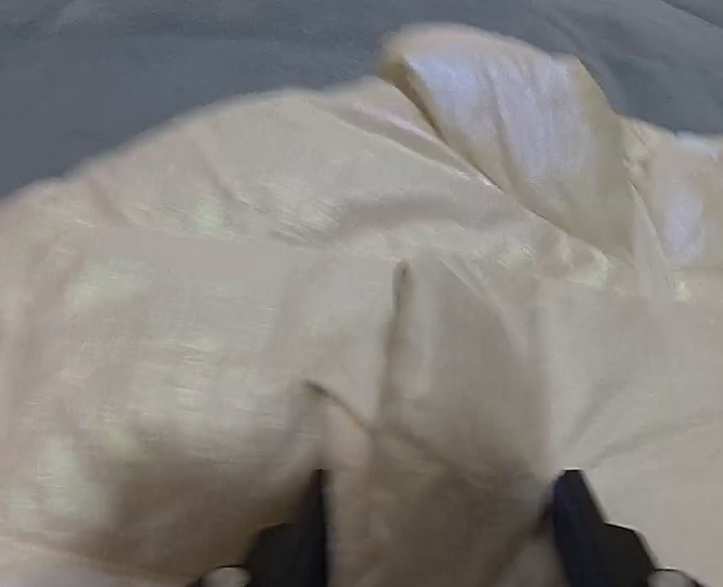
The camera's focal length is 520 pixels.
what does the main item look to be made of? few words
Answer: thin, shiny woven fabric
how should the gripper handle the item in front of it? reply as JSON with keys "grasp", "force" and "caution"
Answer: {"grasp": "pinch a raised fold between the fingers", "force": "light", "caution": "lift slowly so the thin material doesn't snag or slip"}
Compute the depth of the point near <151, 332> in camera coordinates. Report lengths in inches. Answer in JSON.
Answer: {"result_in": 5}
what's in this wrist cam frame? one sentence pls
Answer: A crumpled, slightly shiny cream fabric item lies on a grey-blue surface, with two dark gripper fingers at the bottom edge.
